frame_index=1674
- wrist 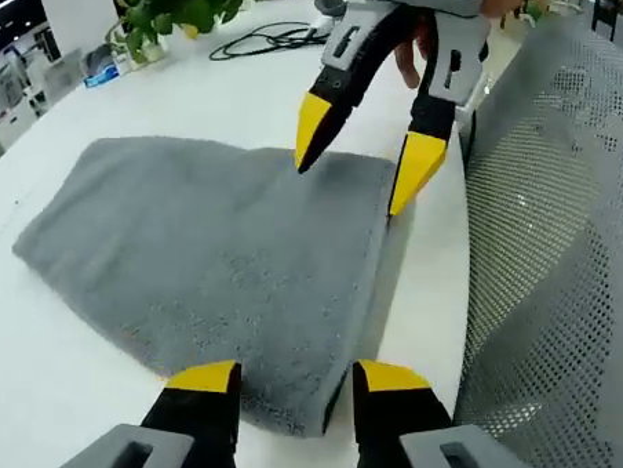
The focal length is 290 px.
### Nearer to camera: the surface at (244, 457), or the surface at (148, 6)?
surface at (244, 457)

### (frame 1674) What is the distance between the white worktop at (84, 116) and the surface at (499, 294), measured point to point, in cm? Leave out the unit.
74.9

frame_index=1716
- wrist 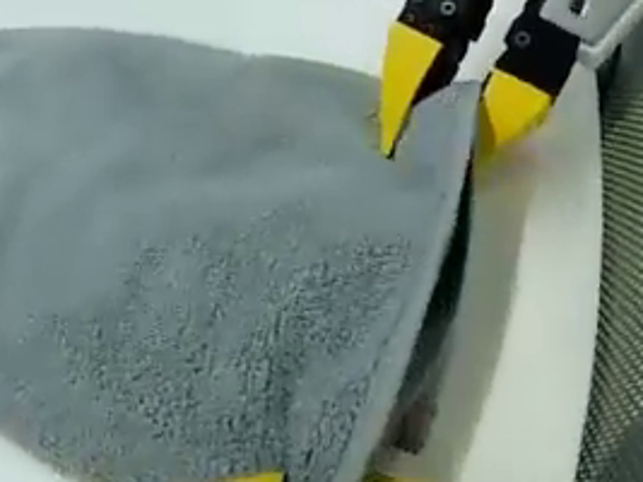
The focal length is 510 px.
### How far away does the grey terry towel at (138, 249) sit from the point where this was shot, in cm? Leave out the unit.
16.6

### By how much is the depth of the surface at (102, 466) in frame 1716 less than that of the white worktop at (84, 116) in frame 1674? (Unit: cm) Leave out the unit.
33.9

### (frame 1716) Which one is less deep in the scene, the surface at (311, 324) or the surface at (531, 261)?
surface at (311, 324)

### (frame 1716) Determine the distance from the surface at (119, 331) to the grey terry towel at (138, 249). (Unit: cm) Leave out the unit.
3.1

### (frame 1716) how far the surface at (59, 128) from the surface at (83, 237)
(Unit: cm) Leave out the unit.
7.7

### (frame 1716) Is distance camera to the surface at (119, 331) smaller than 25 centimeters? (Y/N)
Y

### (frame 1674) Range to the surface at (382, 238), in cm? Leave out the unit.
18.3

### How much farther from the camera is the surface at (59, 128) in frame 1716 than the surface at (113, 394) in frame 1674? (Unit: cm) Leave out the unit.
8.2

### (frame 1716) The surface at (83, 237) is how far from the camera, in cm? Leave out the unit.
17.2

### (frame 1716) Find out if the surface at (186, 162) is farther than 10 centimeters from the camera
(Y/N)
Y

